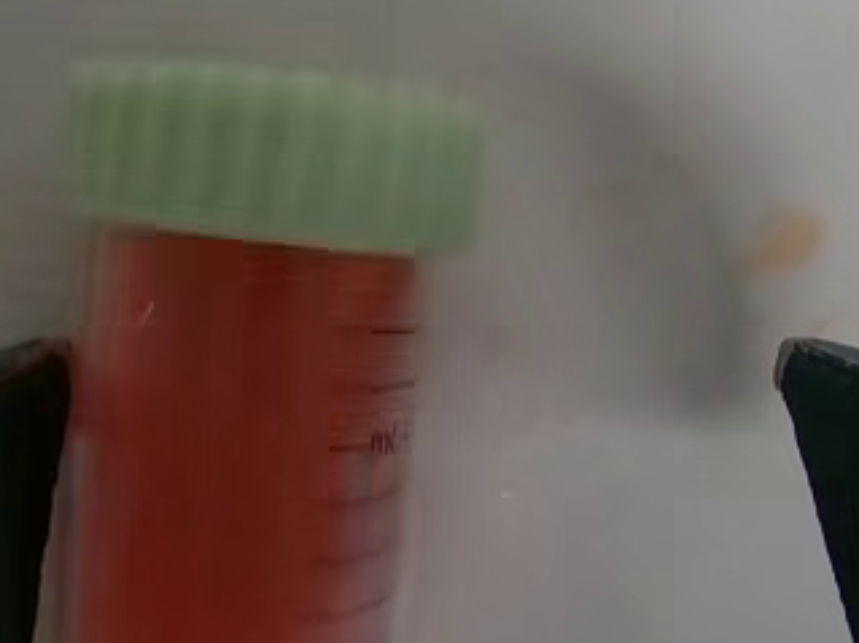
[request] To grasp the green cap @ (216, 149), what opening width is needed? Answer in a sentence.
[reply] A grasp on the green cap @ (216, 149) requires a jaw opening of about 13 mm.
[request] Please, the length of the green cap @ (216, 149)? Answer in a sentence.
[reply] Measured end to end, the green cap @ (216, 149) is approximately 36 mm.
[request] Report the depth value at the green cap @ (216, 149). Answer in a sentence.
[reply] Looking through the camera, the green cap @ (216, 149) is about 82 mm away.
